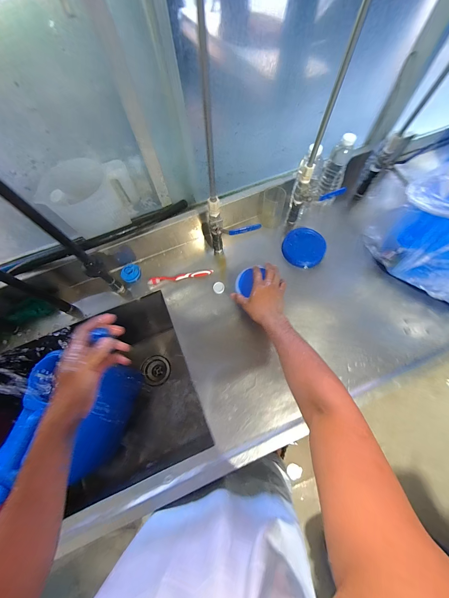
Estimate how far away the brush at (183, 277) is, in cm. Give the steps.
Edge pixels: (147, 283), (213, 271)
Actual size parallel to the image plane ≈ 19.3 cm
Size in the image = √((213 − 147)² + (283 − 271)²) = 67 px
Focal length ≈ 240 px
Distance from the camera = focal length × actual size / size in the image = 240 × 19.3 / 67 = 69.1 cm
